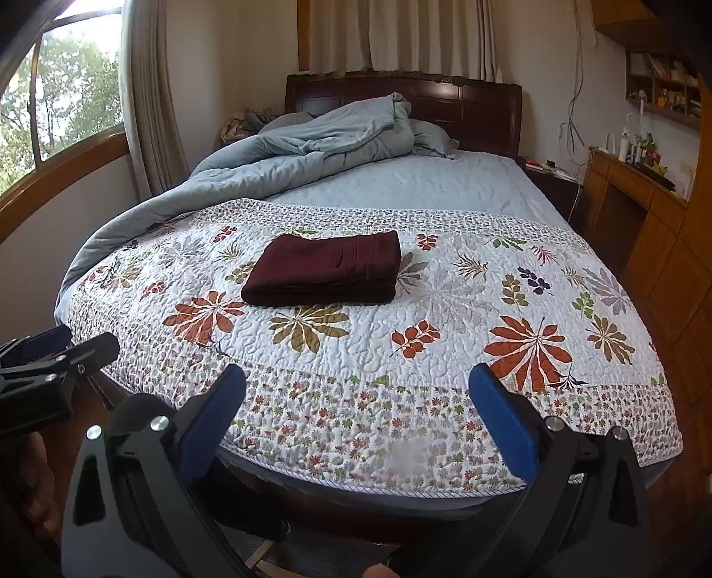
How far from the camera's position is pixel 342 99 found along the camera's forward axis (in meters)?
1.682

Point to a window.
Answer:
[57,97]

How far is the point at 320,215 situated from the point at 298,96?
5.215 ft

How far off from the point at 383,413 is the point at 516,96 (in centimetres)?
217.0

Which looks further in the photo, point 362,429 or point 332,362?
point 332,362

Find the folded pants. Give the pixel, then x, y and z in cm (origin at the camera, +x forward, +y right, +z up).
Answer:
(327, 269), at (50.8, -5.9, 4.2)

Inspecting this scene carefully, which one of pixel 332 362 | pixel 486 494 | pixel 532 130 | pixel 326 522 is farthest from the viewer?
pixel 532 130

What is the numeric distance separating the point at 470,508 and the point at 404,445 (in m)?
0.148

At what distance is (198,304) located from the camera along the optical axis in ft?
1.670

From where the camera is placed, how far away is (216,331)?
45.0 cm

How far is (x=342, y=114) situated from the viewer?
1327mm

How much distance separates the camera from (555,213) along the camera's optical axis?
89.1cm

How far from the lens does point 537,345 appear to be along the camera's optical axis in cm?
39.3

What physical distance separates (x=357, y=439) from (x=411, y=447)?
7.1 cm

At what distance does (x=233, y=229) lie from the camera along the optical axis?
784 mm

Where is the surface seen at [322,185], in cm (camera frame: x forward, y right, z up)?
(109.2, -15.5, 45.4)

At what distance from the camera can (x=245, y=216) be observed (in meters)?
0.852

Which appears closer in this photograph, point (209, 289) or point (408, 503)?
point (408, 503)

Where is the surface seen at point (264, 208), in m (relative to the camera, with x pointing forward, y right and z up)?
(0.905, -0.338, 0.300)
